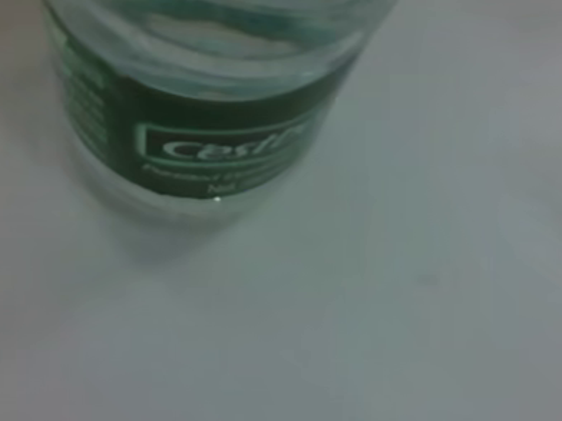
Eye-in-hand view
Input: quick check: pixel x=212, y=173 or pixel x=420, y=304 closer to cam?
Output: pixel x=212, y=173
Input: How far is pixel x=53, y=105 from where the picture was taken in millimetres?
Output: 215
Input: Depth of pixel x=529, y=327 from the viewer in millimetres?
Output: 217
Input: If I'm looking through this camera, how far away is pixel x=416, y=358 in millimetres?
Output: 211
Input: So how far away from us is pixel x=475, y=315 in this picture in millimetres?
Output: 216
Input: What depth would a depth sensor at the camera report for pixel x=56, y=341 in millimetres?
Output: 200
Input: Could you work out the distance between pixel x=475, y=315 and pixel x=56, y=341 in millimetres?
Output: 101
